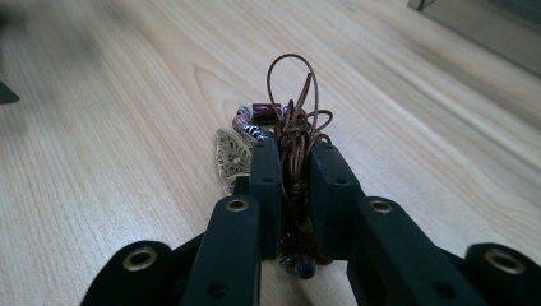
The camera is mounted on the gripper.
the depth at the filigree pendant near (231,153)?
~107 mm
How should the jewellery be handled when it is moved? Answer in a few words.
Gently, without snagging the cord loops.
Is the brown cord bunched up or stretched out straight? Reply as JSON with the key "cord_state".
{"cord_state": "bunched up"}
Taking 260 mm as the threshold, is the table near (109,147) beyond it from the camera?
no
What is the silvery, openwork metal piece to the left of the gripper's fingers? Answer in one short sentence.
It is a filigree pendant or charm, apparently part of the beaded jewellery.
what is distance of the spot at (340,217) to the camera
~73 mm
